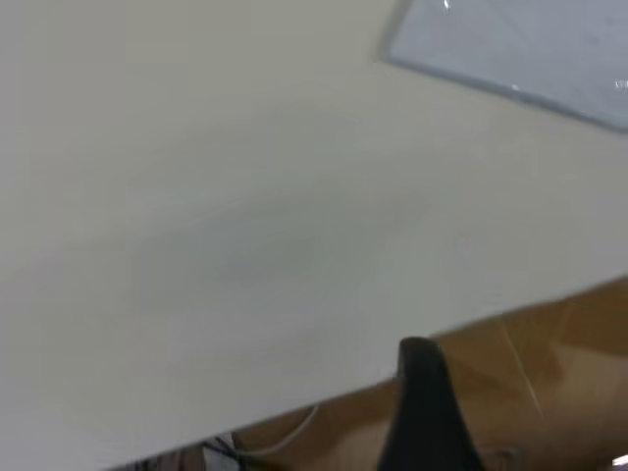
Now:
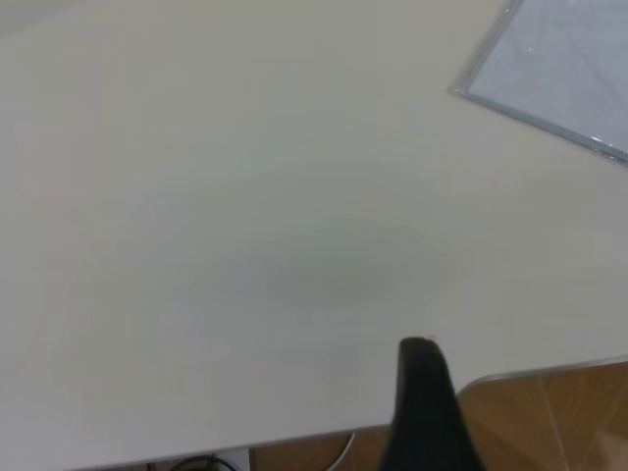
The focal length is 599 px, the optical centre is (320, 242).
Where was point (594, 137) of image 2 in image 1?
[513, 87]
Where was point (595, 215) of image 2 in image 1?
[522, 162]
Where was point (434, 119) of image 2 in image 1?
[360, 88]
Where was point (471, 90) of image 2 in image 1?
[392, 54]
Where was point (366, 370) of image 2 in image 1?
[331, 344]
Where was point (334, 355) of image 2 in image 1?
[299, 336]
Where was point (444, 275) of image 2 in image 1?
[391, 242]
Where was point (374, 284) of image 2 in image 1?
[326, 261]
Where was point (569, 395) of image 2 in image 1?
[521, 316]
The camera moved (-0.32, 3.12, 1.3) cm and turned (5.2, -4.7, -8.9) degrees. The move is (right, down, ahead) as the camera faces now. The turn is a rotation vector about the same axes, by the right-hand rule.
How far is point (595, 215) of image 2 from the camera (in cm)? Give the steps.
Match in image 1: (522, 162)
Lens distortion: small
With the camera's turn undone = (522, 162) rotated by (-5.2, 4.7, 8.9) degrees = (583, 252)
Parallax in y = 252 - 215 = 37 px
Pixels from centre = 252 - 242 = 10 px
Depth = (focal length * move down - pixels from centre * move ahead) / parallax = (599 * 3.12 - 10 * 1.3) / 37 = (1868.88 - 13) / 37 = 1855.88 / 37 = 50.2 cm
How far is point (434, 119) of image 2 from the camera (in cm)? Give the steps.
Match in image 1: (360, 88)
Lens distortion: small
With the camera's turn undone = (360, 88) rotated by (-5.2, 4.7, 8.9) degrees = (427, 155)
Parallax in y = 155 - 119 = 36 px
Pixels from centre = 155 - 242 = -87 px
Depth = (focal length * move down - pixels from centre * move ahead) / parallax = (599 * 3.12 - (-87) * 1.3) / 36 = (1868.88 - (-113.1)) / 36 = 1981.98 / 36 = 55.1 cm
